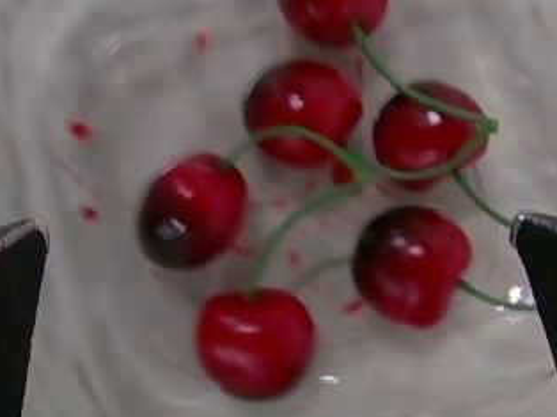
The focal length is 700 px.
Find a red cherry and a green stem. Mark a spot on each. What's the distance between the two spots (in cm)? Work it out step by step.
Red cherry: at (252, 341), depth ≈ 17.8 cm
Green stem: at (490, 125), depth ≈ 18.2 cm
Gap across the image ≈ 8.4 cm
Depth gap = 18.2 - 17.8 = 0.4 cm
Distance = sqrt(gap across the image^2 + depth gap^2) = sqrt(8.4^2 + 0.4^2) = 8.4 cm
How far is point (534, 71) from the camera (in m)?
0.20
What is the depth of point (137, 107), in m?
0.20
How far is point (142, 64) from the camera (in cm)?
20.1
